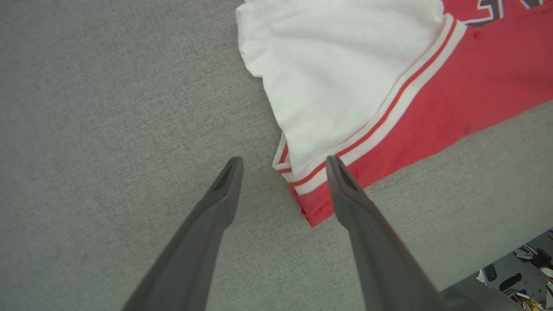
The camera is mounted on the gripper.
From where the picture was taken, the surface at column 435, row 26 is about 0.14 meters away.
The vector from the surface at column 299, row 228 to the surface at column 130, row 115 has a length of 0.15 meters.
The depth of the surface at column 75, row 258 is 0.16 meters.
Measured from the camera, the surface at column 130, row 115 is 0.15 meters away.
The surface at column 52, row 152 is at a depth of 0.15 meters.
